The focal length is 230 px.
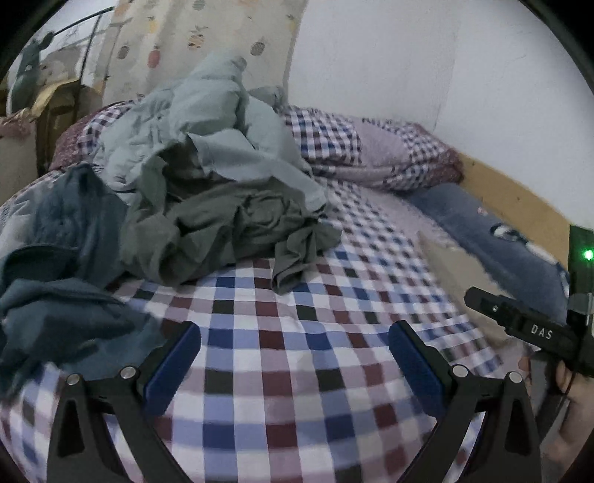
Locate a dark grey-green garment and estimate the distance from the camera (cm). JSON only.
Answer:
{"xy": [230, 230], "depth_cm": 28.7}

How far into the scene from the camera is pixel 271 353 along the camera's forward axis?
0.657ft

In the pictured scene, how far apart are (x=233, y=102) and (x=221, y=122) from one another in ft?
0.24

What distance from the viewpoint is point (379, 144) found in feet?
2.61

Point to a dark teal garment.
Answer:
(62, 268)

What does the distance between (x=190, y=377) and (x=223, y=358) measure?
0.120 ft

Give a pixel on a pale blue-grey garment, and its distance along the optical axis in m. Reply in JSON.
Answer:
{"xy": [222, 123], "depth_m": 0.442}

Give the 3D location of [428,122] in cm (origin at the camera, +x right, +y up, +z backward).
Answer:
(92.9, 91.9, -115.3)

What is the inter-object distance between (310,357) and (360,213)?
49.2 cm

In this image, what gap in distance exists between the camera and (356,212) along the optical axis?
1.993 ft

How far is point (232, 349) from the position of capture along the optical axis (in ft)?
0.64

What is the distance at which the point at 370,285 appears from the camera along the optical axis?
35.7 centimetres

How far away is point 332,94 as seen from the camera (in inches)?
40.07

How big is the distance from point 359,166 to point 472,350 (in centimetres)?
73.6

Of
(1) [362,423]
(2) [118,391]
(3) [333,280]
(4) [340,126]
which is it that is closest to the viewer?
(2) [118,391]

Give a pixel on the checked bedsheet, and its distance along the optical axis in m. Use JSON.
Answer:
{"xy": [297, 371], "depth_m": 0.189}

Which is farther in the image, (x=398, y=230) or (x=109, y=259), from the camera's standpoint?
(x=398, y=230)

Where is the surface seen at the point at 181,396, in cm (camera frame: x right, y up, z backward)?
(-9.0, -11.2, -14.2)

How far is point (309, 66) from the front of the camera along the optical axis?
2.968ft

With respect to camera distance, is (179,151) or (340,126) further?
(340,126)

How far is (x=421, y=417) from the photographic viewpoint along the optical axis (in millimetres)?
167
